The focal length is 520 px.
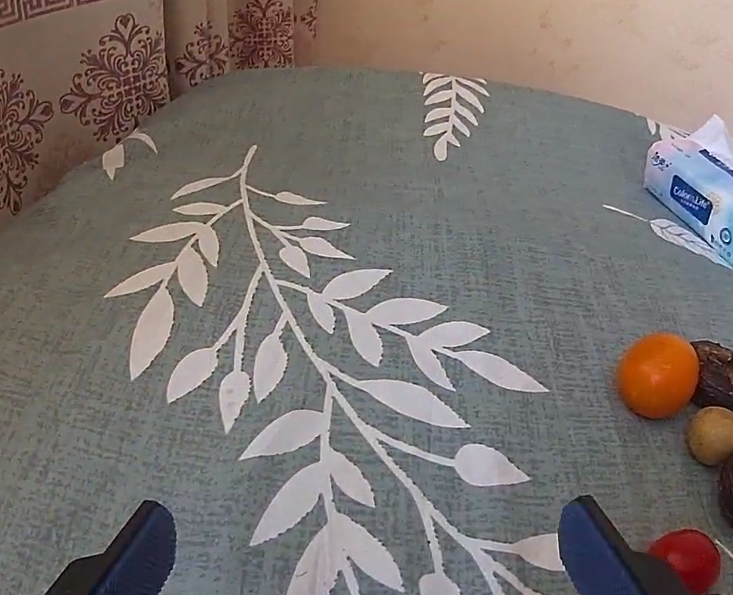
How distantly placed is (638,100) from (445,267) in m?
1.013

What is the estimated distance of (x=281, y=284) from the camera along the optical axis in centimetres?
25.2

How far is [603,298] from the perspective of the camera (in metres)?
0.264

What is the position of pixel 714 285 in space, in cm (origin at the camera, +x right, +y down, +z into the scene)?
(22.8, -1.5, 28.5)

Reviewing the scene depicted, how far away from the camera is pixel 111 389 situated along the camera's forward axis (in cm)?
18.9

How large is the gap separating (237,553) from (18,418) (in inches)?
4.22

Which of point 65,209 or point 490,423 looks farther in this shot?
point 65,209

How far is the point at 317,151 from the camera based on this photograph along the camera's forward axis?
0.379 metres

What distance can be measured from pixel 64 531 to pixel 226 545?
5.9cm

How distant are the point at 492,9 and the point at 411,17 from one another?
16.8 cm

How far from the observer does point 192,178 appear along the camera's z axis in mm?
330

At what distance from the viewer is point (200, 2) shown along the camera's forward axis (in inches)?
19.26

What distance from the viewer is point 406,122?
0.428 metres

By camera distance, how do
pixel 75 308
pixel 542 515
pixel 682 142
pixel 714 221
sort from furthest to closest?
pixel 682 142, pixel 714 221, pixel 75 308, pixel 542 515

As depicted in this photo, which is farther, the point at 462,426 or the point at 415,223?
the point at 415,223

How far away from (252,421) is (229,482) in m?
0.028

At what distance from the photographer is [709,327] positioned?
10.01 inches

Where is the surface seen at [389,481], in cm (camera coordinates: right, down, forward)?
(0.8, 6.5, 17.4)

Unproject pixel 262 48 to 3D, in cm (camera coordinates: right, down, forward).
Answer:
(-15.1, -37.1, 69.1)

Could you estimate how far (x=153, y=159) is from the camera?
0.352 meters

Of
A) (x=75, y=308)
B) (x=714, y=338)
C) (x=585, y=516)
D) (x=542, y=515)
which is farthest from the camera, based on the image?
(x=714, y=338)

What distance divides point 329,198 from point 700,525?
27.1 centimetres

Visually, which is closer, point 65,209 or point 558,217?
point 65,209
